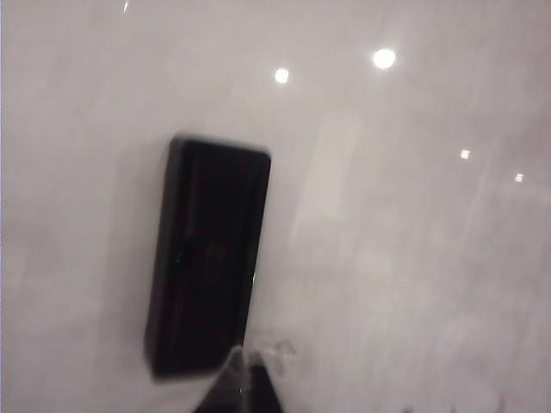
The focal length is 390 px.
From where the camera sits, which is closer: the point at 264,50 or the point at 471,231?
the point at 264,50

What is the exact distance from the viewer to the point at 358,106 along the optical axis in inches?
10.12

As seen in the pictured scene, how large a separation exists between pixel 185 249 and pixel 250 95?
3.69 inches

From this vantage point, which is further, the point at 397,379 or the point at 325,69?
the point at 397,379

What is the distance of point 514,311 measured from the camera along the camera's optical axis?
1.209 ft

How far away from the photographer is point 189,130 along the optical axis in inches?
8.41

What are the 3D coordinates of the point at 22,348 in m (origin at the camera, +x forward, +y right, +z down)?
(0.197, -0.131, 0.071)

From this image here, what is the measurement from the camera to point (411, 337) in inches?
12.44

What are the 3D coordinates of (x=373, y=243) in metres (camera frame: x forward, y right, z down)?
(0.282, 0.065, 0.026)

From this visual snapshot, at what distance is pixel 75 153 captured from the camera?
0.19m

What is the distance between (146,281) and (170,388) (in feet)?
0.23

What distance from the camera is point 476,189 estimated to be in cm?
31.6

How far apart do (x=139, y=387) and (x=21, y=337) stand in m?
0.07

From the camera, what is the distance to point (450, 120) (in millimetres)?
293

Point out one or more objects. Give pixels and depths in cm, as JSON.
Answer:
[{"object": "whiteboard", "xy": [405, 257], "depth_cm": 29.8}, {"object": "eraser", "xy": [208, 255], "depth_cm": 21.5}]

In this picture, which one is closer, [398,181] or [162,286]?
[162,286]

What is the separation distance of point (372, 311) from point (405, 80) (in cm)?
16.7

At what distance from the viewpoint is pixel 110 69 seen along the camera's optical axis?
0.19 metres
